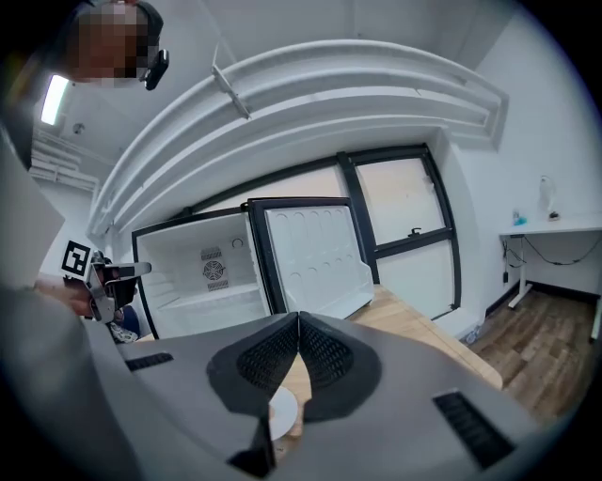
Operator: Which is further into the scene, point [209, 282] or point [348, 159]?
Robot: Point [348, 159]
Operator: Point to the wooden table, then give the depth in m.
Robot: [414, 328], 0.323 meters
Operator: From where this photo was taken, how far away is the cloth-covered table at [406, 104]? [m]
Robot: Not in the image
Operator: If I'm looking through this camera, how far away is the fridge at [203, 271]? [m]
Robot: 0.527 meters
